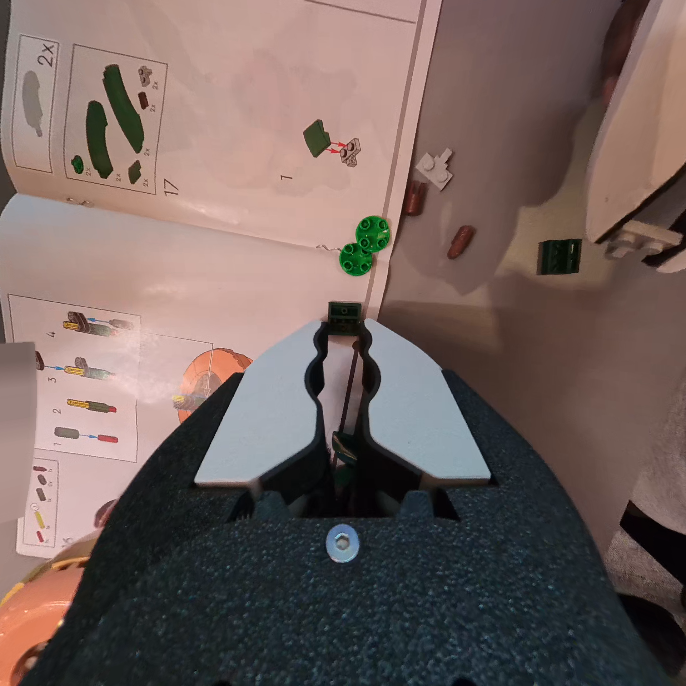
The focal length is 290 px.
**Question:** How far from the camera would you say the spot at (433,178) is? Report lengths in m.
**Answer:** 0.134 metres.

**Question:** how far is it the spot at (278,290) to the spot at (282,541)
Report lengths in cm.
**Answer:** Somewhere around 11.2 centimetres.

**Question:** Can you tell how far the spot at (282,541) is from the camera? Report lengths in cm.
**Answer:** Depth: 5.0 centimetres.

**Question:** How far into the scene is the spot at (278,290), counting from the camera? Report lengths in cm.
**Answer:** The depth is 14.2 centimetres.

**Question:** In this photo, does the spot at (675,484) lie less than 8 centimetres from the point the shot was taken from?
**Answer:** nope

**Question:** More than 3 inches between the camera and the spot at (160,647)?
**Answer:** nope

